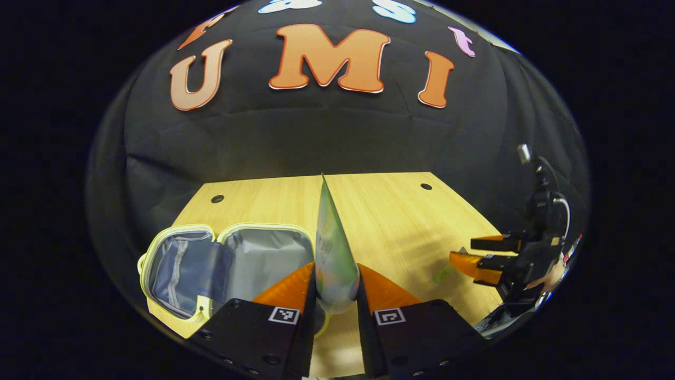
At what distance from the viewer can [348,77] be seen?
422 millimetres

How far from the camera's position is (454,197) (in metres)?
0.63

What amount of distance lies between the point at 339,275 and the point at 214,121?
672mm

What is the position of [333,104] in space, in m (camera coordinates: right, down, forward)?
(-0.011, -0.337, 0.498)

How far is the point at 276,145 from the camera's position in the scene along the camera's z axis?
59.3cm

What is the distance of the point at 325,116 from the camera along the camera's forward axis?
20.74 inches

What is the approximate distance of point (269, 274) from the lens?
31.1 centimetres

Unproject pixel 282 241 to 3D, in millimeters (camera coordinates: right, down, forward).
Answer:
(-130, 132, 374)

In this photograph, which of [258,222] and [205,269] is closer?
[205,269]

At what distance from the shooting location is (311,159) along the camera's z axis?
2.147ft

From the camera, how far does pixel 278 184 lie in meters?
0.66

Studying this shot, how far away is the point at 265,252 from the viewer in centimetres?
36.4

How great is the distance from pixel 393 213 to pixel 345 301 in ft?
1.56

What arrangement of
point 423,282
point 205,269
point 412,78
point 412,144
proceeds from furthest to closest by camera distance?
1. point 412,144
2. point 412,78
3. point 423,282
4. point 205,269

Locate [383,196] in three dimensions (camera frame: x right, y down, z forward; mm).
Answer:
(177, 13, 618)

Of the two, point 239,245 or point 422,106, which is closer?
point 239,245

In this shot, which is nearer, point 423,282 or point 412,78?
point 423,282

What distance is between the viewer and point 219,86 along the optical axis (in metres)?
0.35

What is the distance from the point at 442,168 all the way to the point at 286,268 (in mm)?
908

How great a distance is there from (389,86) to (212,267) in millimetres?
777

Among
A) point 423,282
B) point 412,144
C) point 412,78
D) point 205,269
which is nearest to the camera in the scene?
point 205,269

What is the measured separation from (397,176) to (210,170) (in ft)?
2.86

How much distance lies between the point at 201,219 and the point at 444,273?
2.480ft
